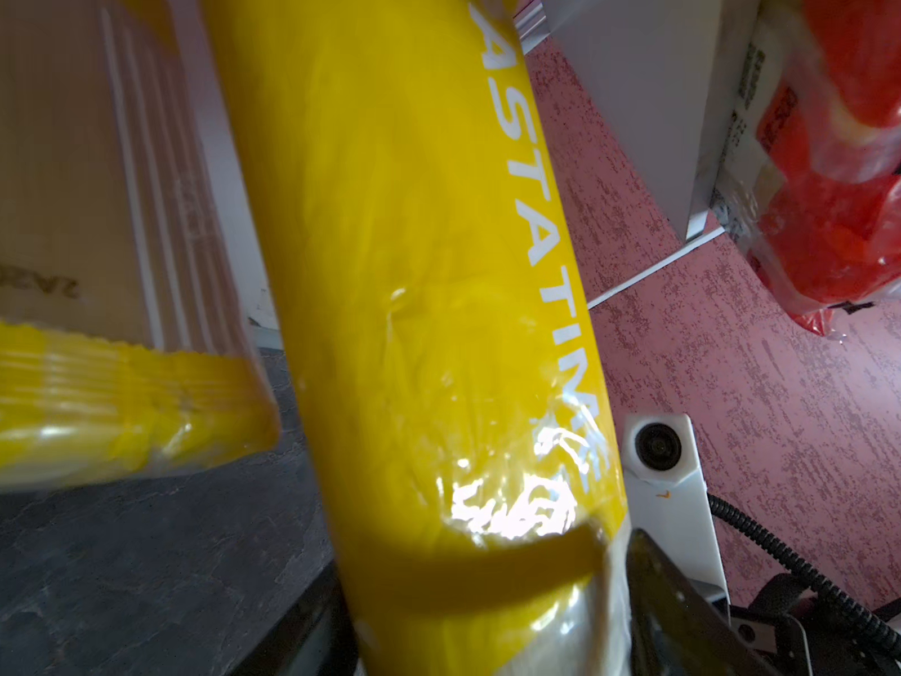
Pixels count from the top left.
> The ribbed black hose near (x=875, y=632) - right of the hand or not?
Yes
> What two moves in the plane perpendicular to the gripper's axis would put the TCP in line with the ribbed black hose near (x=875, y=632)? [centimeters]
Right: 18.2 centimeters, down: 11.4 centimeters
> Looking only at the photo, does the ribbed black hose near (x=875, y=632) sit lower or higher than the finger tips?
Lower
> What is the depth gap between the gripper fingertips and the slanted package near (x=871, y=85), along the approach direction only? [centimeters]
2.5 centimeters
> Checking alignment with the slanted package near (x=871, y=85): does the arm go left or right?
Right
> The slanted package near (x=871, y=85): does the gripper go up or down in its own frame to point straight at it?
Up
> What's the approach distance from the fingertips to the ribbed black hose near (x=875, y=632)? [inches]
1.6 inches
